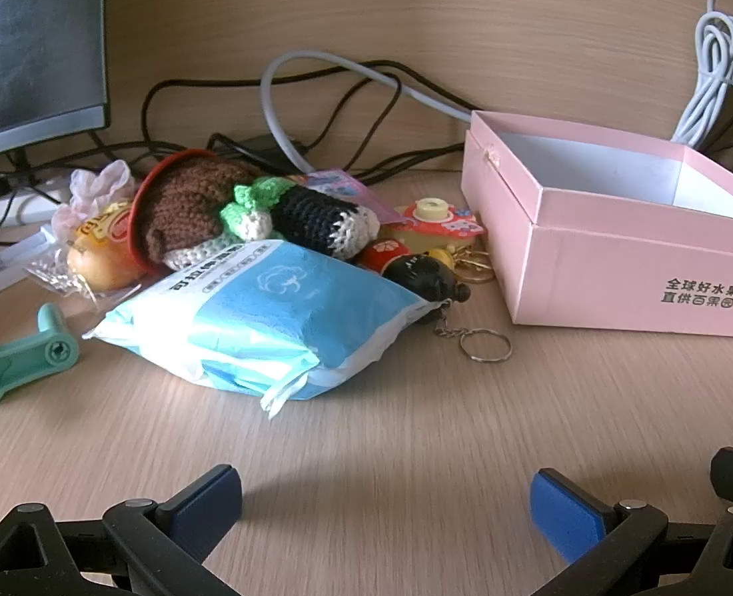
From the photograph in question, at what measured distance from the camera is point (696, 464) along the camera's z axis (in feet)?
0.497

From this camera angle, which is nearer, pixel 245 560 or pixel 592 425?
pixel 245 560

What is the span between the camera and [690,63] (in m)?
0.364

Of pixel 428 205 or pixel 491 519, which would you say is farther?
pixel 428 205

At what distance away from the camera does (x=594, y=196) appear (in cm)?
21.0

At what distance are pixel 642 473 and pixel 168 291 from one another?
0.192 m

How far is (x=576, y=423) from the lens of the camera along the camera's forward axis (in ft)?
0.568

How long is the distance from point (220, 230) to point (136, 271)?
2.40 inches

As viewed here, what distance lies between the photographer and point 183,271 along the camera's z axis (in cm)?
20.7

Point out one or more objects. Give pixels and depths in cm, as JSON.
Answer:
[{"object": "pink open box", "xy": [669, 277], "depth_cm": 22.0}, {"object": "wooden desk", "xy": [384, 397], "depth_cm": 19.0}, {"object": "mint-green plastic crank", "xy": [10, 364], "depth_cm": 18.8}, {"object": "blue-and-white soft pack", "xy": [277, 324], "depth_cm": 16.9}, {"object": "dark figurine keychain", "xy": [429, 284], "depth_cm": 22.6}]

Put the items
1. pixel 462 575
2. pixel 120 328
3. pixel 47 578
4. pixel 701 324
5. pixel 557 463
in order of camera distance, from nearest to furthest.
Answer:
pixel 47 578 < pixel 462 575 < pixel 557 463 < pixel 120 328 < pixel 701 324

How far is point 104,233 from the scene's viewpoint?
255 mm

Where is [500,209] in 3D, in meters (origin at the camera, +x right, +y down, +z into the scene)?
(0.073, -0.050, 0.271)

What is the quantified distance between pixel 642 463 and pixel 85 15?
1.223ft

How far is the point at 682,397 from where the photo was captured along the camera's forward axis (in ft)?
0.604

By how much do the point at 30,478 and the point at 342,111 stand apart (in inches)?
14.09

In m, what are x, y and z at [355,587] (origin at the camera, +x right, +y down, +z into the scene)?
(-0.003, 0.079, 0.122)

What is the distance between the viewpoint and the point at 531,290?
226 millimetres
